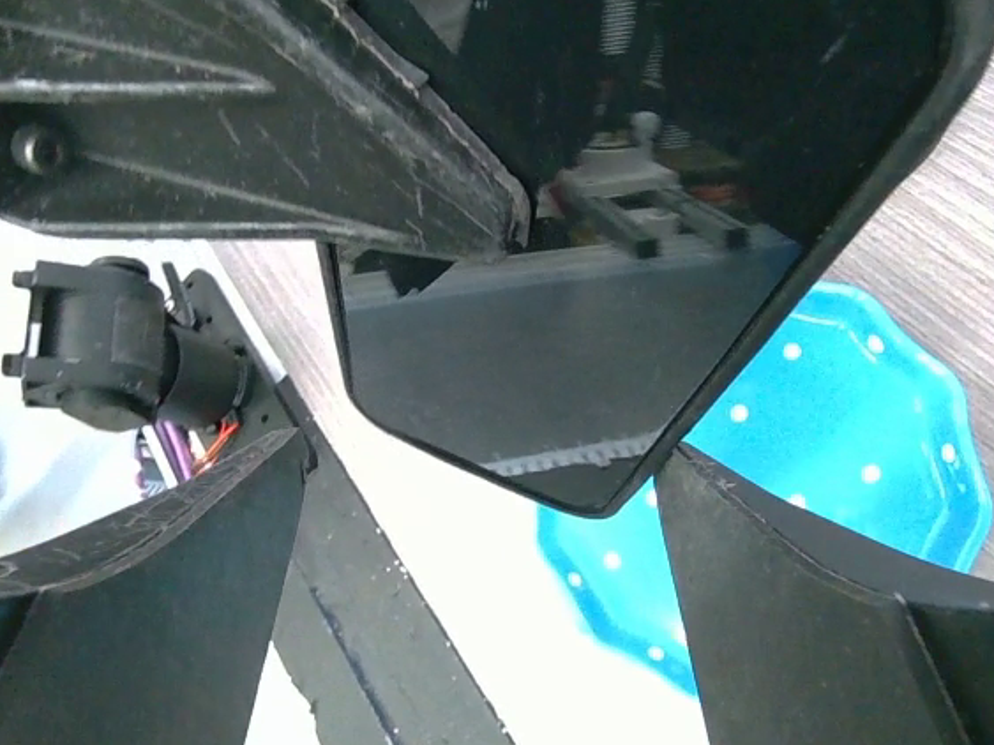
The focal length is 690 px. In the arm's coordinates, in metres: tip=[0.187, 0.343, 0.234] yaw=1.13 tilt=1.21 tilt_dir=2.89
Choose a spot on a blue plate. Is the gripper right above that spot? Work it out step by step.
Blue plate: at (843, 419)
Spot straight below the gripper: (499, 460)
Error right in the picture ≈ 0.075 m
Error up in the picture ≈ 0.041 m
Picture right, in the arm's axes = (cos(yaw), sin(yaw)) = (cos(1.13), sin(1.13)) = (0.427, 0.904)
Picture up, in the arm's axes = (-sin(yaw), cos(yaw)) = (-0.904, 0.427)
Move = error right * picture right + error up * picture up = 0.075 * (0.427, 0.904) + 0.041 * (-0.904, 0.427) = (-0.005, 0.085) m
New position = tip + move = (0.187, 0.343) + (-0.005, 0.085) = (0.182, 0.428) m
Distance to move = sqrt((-0.005)^2 + 0.085^2) = 0.085 m
Lined up (within 0.02 m)? 0.085 >= 0.02, so no
